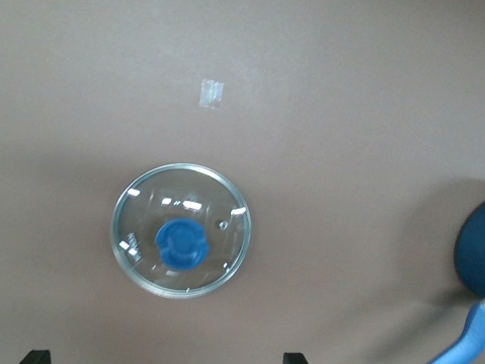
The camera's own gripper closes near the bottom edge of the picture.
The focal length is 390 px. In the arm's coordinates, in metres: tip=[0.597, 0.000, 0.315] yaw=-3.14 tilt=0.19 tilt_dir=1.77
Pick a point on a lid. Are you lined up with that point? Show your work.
Lid: pixel (182, 219)
Where the gripper would land: (174, 190)
Gap right in the image ≈ 0.008 m
Gap up in the image ≈ -0.024 m
Image right, in the arm's axes = (cos(yaw), sin(yaw)) = (cos(-3.14), sin(-3.14)) = (-1.000, -0.002)
Image up, in the arm's axes = (-sin(yaw), cos(yaw)) = (0.002, -1.000)
Move = gap right × image right + gap up × image up = 0.008 × (-1.000, -0.002) + (-0.024) × (0.002, -1.000) = (-0.008, 0.024) m
New position = tip + move = (0.597, 0.000) + (-0.008, 0.024) = (0.589, 0.024) m
Distance to move = √((-0.008)² + 0.024²) = 0.025 m
Lined up (within 0.02 m)? 0.025 ≥ 0.02, so no
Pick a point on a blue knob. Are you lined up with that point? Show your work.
Blue knob: pixel (182, 242)
Where the gripper would land: (174, 190)
Gap right in the image ≈ 0.008 m
Gap up in the image ≈ -0.048 m
Image right, in the arm's axes = (cos(yaw), sin(yaw)) = (cos(-3.14), sin(-3.14)) = (-1.000, -0.002)
Image up, in the arm's axes = (-sin(yaw), cos(yaw)) = (0.002, -1.000)
Move = gap right × image right + gap up × image up = 0.008 × (-1.000, -0.002) + (-0.048) × (0.002, -1.000) = (-0.008, 0.048) m
New position = tip + move = (0.597, 0.000) + (-0.008, 0.048) = (0.589, 0.048) m
Distance to move = √((-0.008)² + 0.048²) = 0.049 m
Lined up (within 0.02 m)? 0.049 ≥ 0.02, so no
